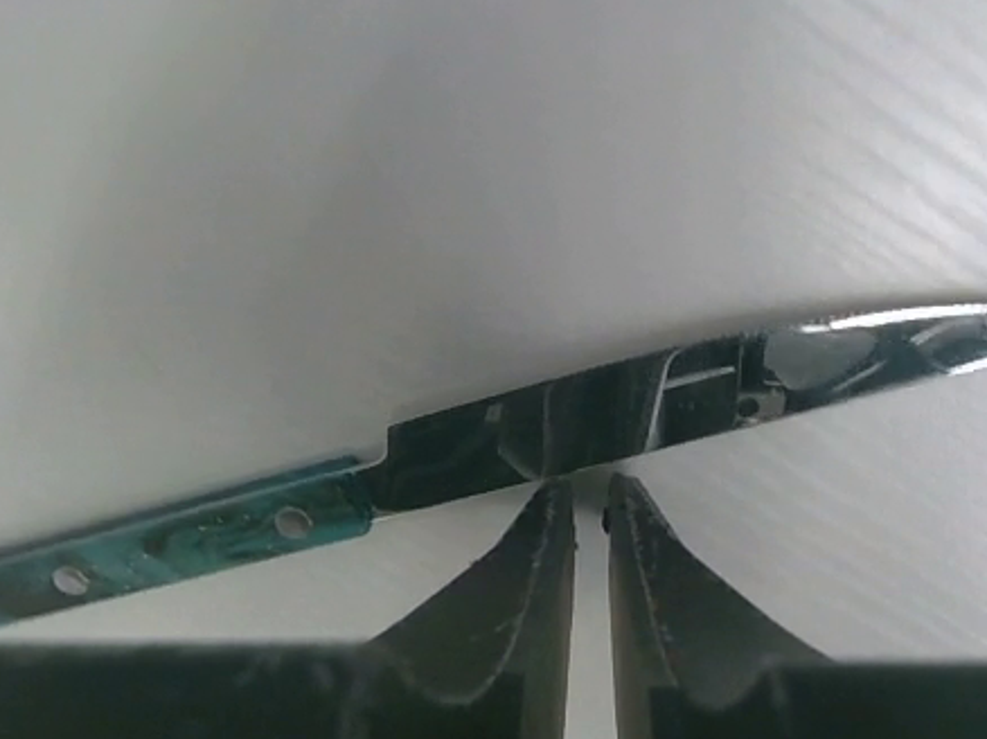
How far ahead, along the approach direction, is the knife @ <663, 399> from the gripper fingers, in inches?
about 0.2 in
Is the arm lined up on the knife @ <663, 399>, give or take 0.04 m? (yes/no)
yes
